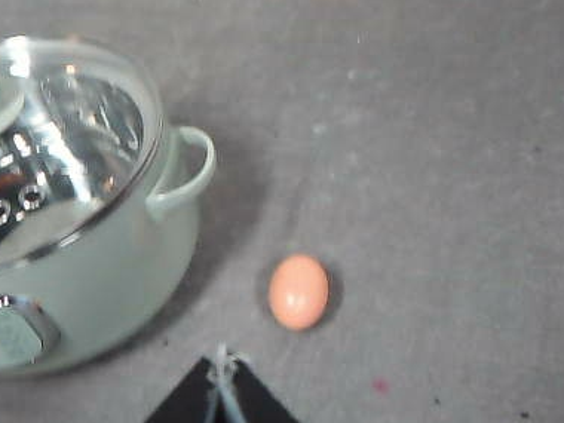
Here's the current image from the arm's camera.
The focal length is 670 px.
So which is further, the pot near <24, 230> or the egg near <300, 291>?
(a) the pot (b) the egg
a
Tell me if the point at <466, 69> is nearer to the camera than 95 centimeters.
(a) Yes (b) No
a
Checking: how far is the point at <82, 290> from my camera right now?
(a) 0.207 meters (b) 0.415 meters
b
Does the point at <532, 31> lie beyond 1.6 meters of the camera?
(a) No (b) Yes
a
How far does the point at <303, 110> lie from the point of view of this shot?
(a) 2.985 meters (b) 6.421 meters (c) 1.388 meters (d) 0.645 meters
d
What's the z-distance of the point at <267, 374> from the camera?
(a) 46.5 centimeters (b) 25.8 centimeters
a
